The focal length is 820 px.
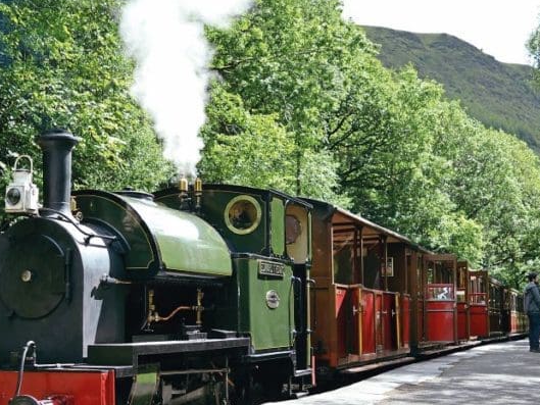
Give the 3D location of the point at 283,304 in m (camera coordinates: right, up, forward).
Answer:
(0.15, -1.19, 9.46)

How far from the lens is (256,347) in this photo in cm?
855

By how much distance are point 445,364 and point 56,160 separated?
9760 millimetres

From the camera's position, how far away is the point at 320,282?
1152cm

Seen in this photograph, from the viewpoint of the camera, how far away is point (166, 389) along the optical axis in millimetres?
7197

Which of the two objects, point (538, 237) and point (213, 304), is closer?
point (213, 304)

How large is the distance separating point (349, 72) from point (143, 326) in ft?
75.0

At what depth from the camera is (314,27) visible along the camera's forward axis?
24938 millimetres

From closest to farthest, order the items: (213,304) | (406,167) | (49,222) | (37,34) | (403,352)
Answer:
1. (49,222)
2. (213,304)
3. (37,34)
4. (403,352)
5. (406,167)

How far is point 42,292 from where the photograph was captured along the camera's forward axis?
257 inches

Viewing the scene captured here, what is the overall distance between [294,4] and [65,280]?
19473 millimetres

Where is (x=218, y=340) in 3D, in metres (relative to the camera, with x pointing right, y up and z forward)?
(-0.49, -1.33, 7.78)

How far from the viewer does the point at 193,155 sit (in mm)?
10408

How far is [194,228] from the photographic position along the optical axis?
7878mm

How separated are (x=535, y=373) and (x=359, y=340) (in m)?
2.80

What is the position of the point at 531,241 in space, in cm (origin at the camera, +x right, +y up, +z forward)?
(1065, -160, 3356)

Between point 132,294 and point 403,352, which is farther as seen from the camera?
point 403,352

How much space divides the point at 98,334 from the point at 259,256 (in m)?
2.53

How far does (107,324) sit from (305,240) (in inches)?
165

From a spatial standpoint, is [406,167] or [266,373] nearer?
[266,373]

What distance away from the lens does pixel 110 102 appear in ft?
46.4

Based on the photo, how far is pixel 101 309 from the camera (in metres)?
6.64

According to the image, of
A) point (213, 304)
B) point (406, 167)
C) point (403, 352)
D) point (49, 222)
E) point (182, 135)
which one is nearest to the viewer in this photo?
point (49, 222)
